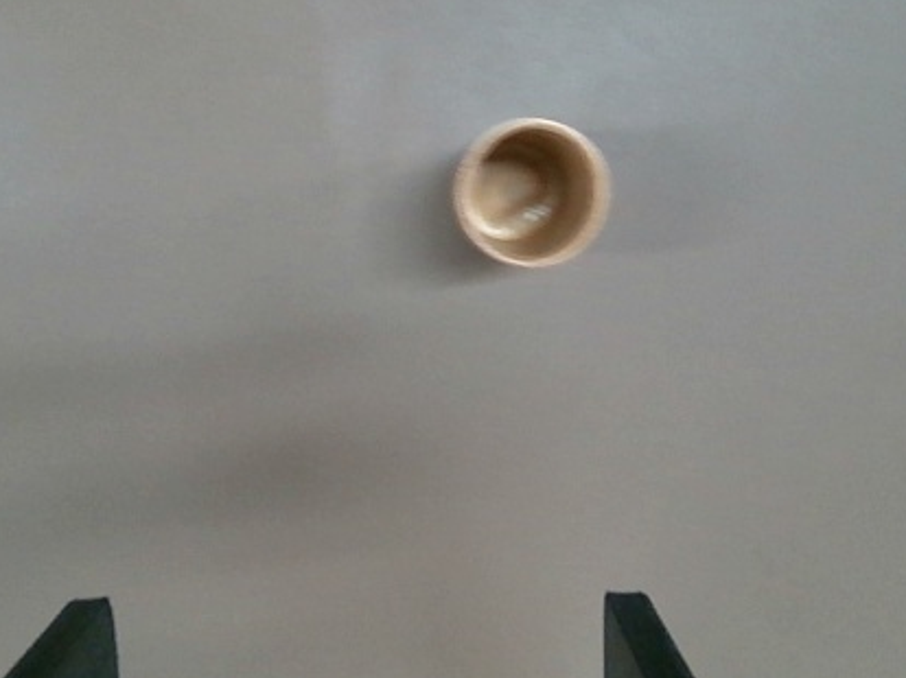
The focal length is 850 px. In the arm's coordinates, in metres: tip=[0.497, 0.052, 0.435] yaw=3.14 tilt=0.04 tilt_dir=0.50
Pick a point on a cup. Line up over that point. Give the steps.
Cup: at (530, 189)
Where the gripper would land: (414, 304)
Offset right in the picture ≈ 0.081 m
Offset up in the picture ≈ 0.080 m
Picture right, in the arm's axes = (cos(yaw), sin(yaw)) = (cos(3.14), sin(3.14)) = (-1.000, 0.002)
Picture up, in the arm's axes = (-sin(yaw), cos(yaw)) = (-0.002, -1.000)
Move = offset right × picture right + offset up × picture up = 0.081 × (-1.000, 0.002) + 0.080 × (-0.002, -1.000) = (-0.081, -0.080) m
New position = tip + move = (0.497, 0.052) + (-0.081, -0.080) = (0.416, -0.028) m
Length of the move = √((-0.081)² + (-0.080)²) = 0.114 m
Lined up before the move (within 0.02 m)? 0.114 ≥ 0.02, so no
